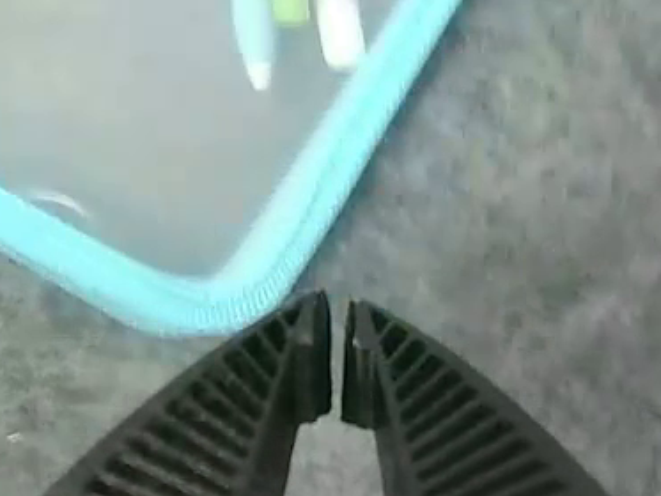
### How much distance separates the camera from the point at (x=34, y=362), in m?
about 0.199m

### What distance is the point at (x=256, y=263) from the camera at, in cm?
about 19.7cm

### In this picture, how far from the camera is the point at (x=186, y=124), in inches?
about 8.1in

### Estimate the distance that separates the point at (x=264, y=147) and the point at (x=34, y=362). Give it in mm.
about 75mm

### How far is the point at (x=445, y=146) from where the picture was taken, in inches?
about 8.4in

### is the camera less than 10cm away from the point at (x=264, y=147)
nope

